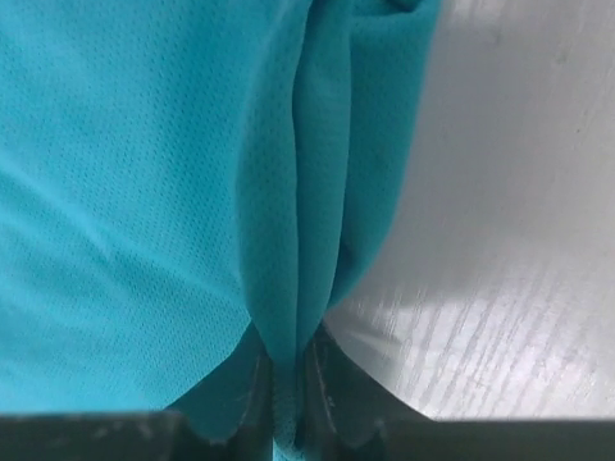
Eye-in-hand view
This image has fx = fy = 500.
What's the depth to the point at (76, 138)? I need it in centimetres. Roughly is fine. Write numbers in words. thirteen centimetres
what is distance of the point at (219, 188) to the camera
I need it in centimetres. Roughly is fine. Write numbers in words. twelve centimetres
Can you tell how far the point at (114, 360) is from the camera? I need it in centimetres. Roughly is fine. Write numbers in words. eighteen centimetres
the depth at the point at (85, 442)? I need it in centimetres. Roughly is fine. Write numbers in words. three centimetres
